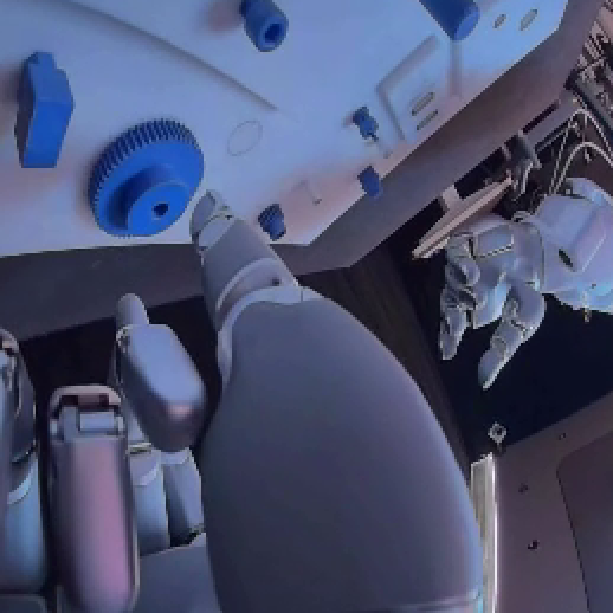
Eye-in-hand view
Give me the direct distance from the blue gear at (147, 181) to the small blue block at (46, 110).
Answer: ~6.4 centimeters.
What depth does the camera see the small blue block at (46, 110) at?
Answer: ~6.0 centimeters.
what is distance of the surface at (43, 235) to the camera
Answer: ~12.2 centimeters.
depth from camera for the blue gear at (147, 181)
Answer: ~12.4 centimeters.
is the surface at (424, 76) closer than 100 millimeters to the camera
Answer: No.
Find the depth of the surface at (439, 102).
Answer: ~26.3 centimeters.
